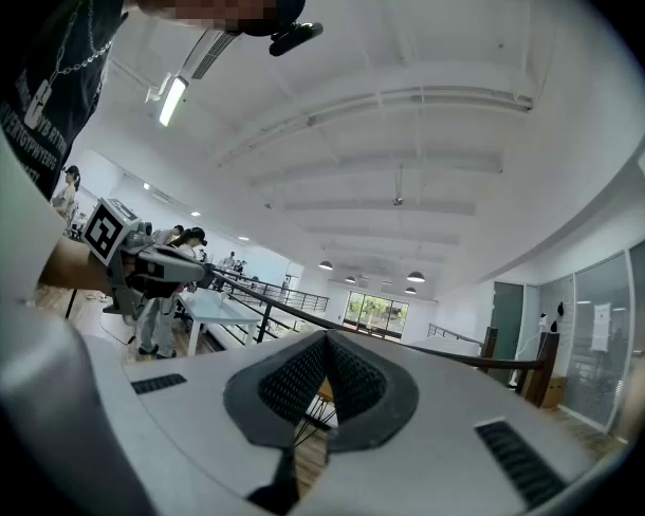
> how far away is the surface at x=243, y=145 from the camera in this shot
2.59 m
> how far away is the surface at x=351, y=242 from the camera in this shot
6.96 m
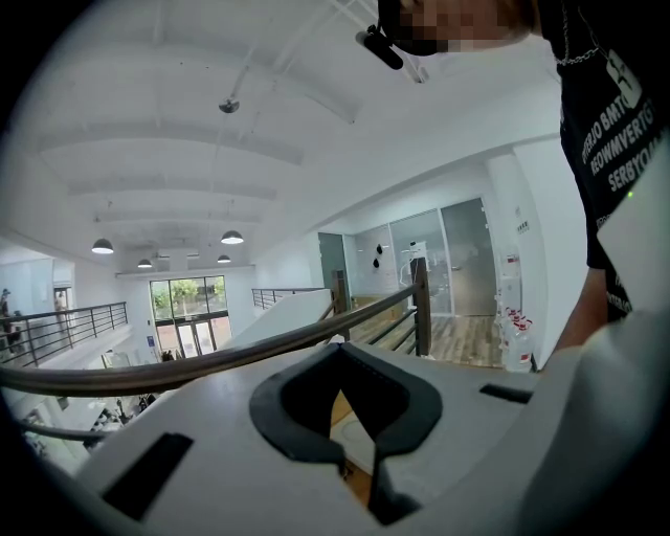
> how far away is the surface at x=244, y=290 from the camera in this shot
6.68 m
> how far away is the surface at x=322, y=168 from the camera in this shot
2.72 m
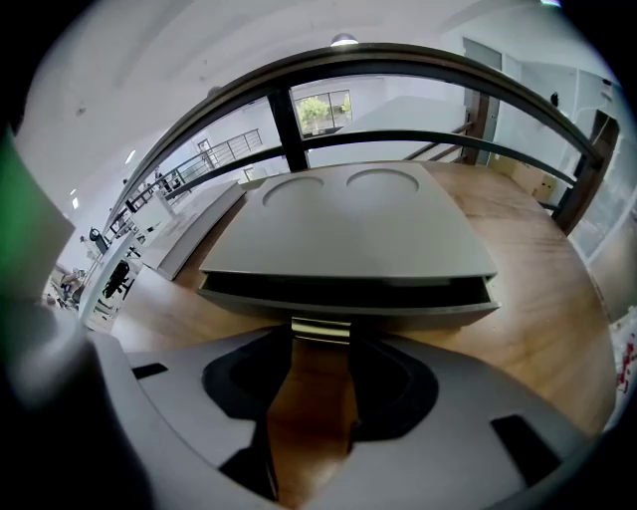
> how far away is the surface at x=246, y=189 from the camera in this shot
0.38 m
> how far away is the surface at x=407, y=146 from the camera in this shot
1.42 m
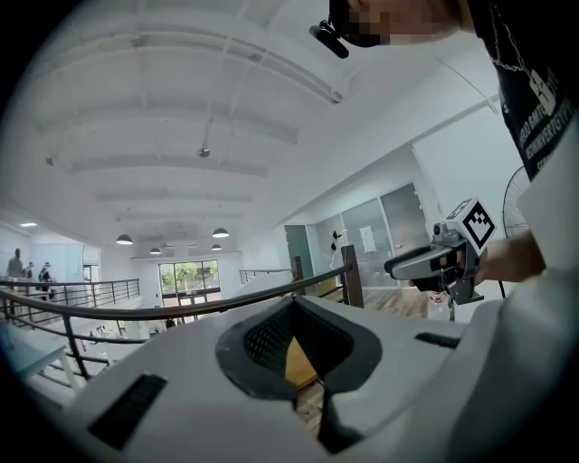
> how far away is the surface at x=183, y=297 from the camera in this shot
5.47 m
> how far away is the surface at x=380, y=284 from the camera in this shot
3.33 m
